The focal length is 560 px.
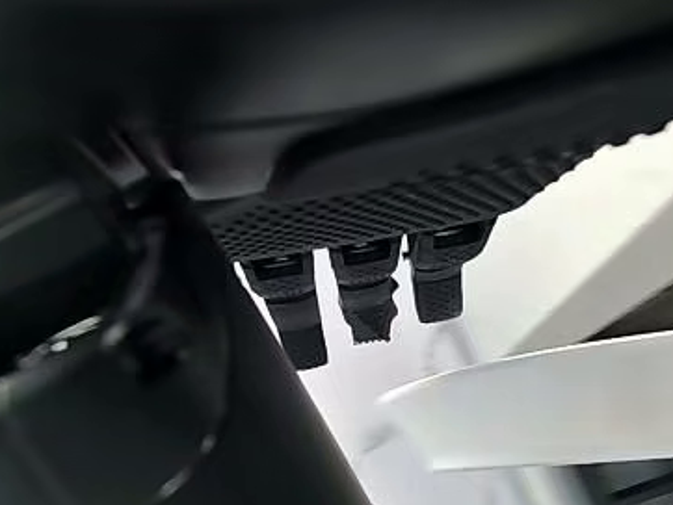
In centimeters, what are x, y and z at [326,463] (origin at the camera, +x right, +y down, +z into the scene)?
(-0.1, 2.7, 6.8)

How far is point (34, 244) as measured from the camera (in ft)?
0.186

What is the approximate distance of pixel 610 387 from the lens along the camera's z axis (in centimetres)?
18.8

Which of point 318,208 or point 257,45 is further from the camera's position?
point 318,208

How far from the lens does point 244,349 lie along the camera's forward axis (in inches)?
2.51

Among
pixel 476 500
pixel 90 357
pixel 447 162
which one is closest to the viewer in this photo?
pixel 90 357

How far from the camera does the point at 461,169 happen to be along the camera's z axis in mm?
81

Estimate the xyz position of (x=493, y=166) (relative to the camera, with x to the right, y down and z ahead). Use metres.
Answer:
(0.022, -0.012, 0.081)

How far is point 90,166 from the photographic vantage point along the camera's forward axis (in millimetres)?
59

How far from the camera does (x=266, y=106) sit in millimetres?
64

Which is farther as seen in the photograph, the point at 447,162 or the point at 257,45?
the point at 447,162

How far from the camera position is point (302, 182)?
0.077 meters

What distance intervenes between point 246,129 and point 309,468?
0.041m

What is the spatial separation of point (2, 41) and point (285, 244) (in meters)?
0.053

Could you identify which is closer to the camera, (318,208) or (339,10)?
(339,10)

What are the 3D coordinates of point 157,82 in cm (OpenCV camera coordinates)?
(-1.8, -1.7, 5.7)

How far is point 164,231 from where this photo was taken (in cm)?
6.3

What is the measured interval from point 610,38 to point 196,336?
0.184ft

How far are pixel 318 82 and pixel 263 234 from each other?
0.110 feet

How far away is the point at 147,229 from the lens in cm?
6.2

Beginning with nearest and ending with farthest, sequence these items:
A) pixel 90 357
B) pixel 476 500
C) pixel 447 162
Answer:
pixel 90 357 → pixel 447 162 → pixel 476 500

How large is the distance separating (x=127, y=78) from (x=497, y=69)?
40 mm
